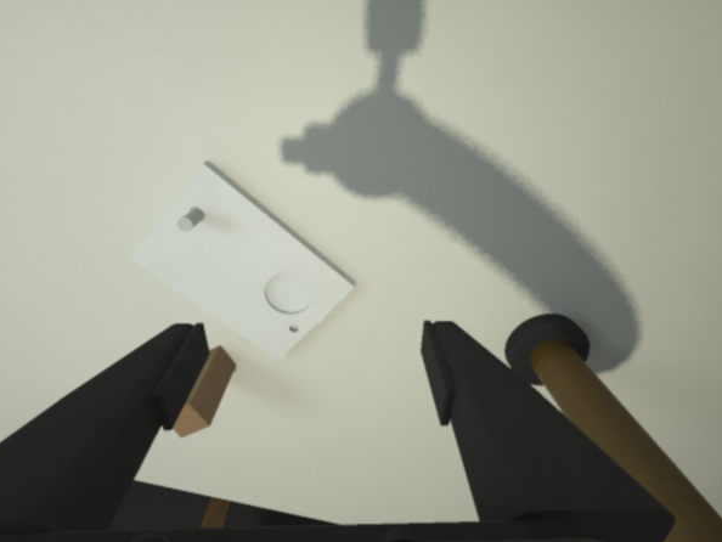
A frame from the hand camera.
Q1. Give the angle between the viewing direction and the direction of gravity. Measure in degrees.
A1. Approximately 26 degrees.

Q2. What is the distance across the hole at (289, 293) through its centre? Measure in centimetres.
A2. Approximately 5 centimetres.

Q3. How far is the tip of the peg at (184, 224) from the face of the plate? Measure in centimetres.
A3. Approximately 3 centimetres.

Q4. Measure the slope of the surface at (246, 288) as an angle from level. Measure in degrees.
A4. Approximately 0 degrees.

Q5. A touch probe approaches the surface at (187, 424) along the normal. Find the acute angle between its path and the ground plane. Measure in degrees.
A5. Approximately 90 degrees.

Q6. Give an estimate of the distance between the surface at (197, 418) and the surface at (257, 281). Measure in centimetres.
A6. Approximately 14 centimetres.

